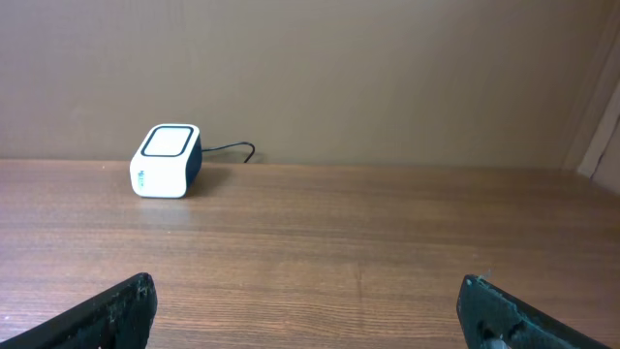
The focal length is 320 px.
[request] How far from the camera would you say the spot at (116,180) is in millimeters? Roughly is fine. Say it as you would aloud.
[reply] five hundred fifty-six millimetres
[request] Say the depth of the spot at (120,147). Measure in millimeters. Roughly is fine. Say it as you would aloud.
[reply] six hundred thirty-nine millimetres
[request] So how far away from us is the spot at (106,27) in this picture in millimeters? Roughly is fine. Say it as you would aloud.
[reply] five hundred forty-six millimetres
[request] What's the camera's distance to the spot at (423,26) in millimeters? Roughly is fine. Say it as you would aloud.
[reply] five hundred thirty-five millimetres
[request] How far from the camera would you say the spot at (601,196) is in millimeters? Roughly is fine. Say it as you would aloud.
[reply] five hundred forty millimetres
